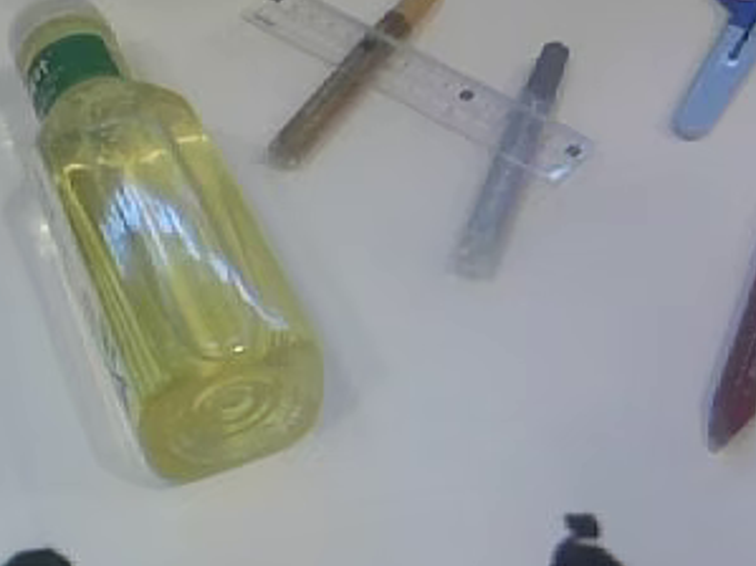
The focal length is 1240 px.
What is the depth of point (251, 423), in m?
0.392
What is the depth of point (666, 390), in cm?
42.5
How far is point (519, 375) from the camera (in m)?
0.429
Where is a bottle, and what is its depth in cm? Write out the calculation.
Position in the image: (201, 332)
Edges: (78, 261), (239, 193)
Apparent span = sqrt((239 - 78)^2 + (261 - 193)^2) = 175 px
Real span ≈ 5.7 cm
Distance = focal length * real span / apparent span = 1240 * 5.7 / 175 = 40.4 cm
